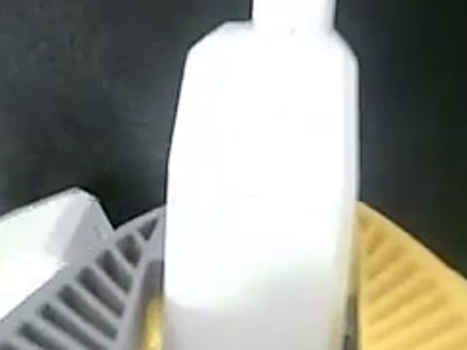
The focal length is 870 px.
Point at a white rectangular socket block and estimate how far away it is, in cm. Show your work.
Position in the image: (256, 227)
Endpoints: (165, 208), (356, 219)
Span in the image = sqrt((356 - 165)^2 + (219 - 208)^2) = 191 px
Actual span: about 2.2 cm
Depth = focal length * actual span / span in the image = 870 * 2.2 / 191 = 10.0 cm
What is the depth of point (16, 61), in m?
0.15
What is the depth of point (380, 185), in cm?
15.0
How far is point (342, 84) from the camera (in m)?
0.10
